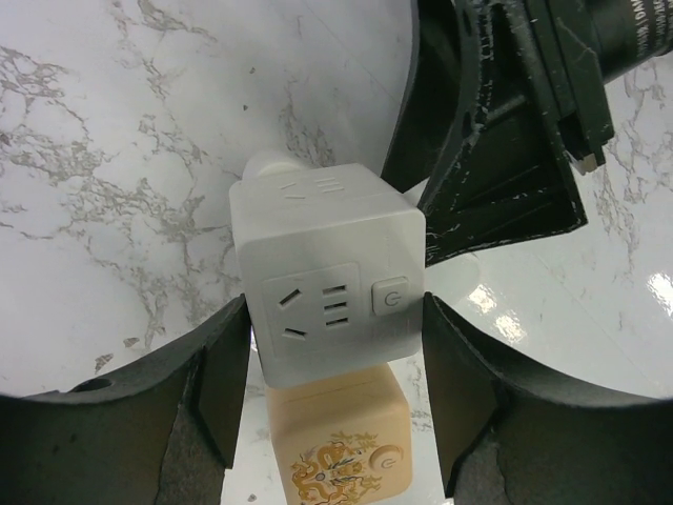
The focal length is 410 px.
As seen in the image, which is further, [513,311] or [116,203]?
[513,311]

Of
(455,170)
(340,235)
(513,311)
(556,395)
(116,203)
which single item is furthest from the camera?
(513,311)

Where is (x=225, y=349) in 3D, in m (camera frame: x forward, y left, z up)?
(0.110, 0.031, -0.026)

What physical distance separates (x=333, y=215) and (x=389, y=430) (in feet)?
0.311

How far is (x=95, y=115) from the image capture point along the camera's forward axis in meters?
0.236

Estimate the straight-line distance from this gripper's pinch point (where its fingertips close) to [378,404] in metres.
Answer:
0.049

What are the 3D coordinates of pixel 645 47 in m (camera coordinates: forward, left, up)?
(0.148, -0.110, 0.075)

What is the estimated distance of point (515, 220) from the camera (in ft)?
0.582

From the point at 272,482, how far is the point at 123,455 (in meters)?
0.230

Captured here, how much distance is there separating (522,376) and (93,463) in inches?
2.86

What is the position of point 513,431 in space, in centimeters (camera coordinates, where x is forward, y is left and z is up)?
(6.9, -2.9, -3.0)

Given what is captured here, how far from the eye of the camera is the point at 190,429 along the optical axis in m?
0.086

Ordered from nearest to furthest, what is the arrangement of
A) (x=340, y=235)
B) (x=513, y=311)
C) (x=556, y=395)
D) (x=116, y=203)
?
(x=556, y=395) → (x=340, y=235) → (x=116, y=203) → (x=513, y=311)

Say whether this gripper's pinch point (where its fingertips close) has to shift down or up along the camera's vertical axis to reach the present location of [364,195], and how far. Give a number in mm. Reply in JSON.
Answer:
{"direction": "up", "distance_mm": 39}

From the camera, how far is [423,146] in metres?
0.226

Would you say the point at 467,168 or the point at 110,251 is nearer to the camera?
the point at 467,168

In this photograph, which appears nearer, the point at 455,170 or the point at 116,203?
the point at 455,170

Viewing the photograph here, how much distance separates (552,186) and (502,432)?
121mm

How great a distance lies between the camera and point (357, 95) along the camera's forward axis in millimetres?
256

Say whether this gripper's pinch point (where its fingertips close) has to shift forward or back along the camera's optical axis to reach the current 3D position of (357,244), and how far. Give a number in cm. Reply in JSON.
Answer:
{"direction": "back", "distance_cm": 2.2}

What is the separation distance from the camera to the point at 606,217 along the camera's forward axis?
0.282 meters

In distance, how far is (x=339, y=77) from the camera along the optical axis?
0.254 meters

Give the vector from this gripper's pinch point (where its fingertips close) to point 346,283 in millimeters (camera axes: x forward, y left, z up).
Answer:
(-18, -3, 9)

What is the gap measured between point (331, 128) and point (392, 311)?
0.499 ft

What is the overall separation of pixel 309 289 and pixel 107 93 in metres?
0.196

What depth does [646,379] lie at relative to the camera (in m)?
0.292

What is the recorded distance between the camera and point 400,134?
223 mm
